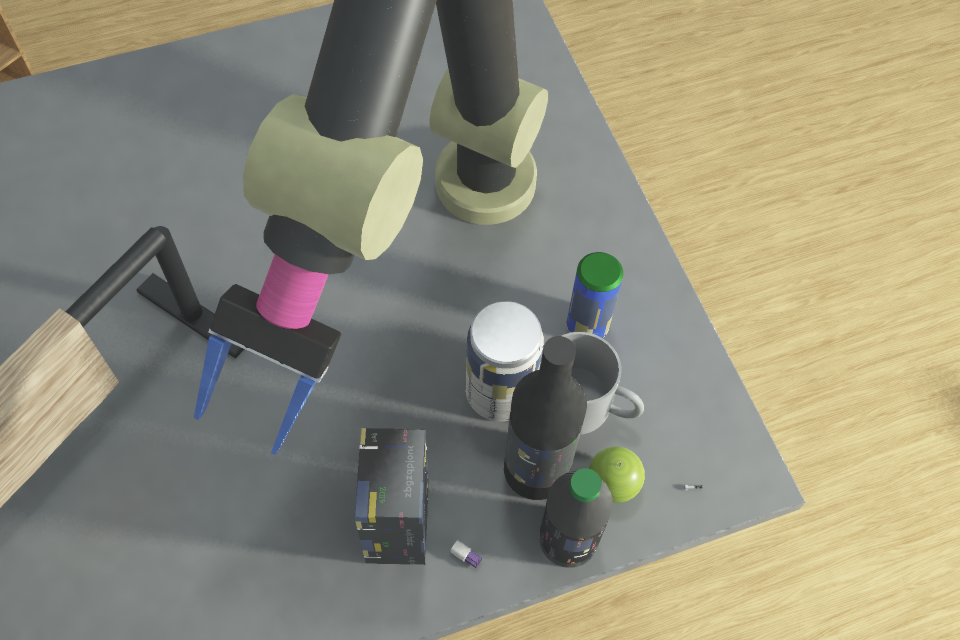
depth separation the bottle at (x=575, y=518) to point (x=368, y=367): 0.23 m.
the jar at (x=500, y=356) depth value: 1.14 m.
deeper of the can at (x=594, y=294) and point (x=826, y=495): Point (x=826, y=495).
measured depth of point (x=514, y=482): 1.21 m.
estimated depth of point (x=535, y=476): 1.16 m.
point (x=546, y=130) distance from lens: 1.48 m.
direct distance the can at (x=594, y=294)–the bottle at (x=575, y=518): 0.27 m.
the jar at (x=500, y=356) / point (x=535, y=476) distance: 0.14 m.
